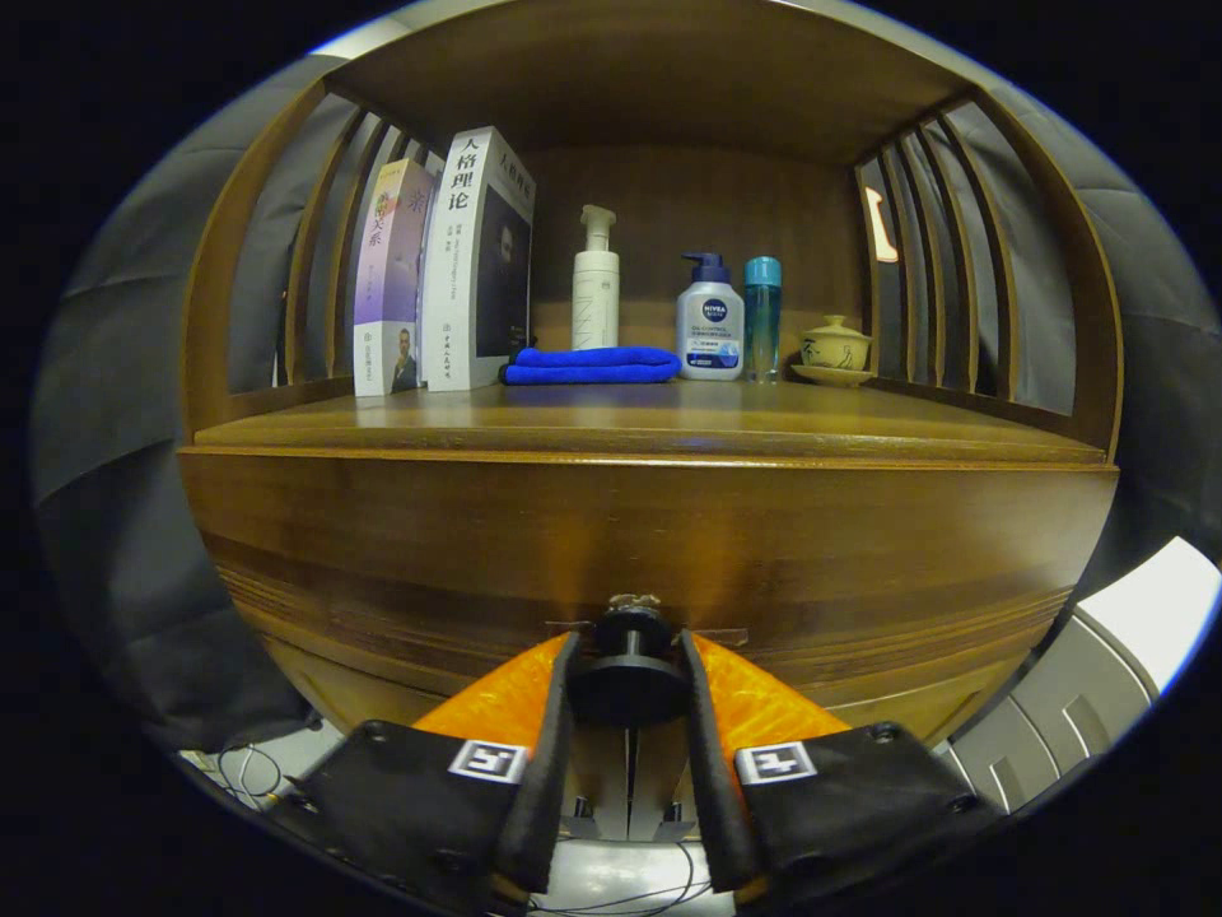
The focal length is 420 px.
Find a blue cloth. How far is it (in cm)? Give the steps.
Location: (610, 364)
Edges: (503, 366), (678, 364)
Size in pixels = √((678 − 503)² + (366 − 364)²) = 175 px
Physical size ≈ 13.2 cm
Distance from the camera = focal length × physical size / size in pixels = 420 × 13.2 / 175 = 31.7 cm
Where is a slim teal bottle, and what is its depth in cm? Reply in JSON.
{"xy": [763, 271], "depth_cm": 32.6}
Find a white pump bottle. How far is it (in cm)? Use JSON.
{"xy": [593, 263], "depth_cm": 32.2}
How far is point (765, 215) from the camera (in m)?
0.389
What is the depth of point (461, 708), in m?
0.084
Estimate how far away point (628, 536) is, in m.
0.132
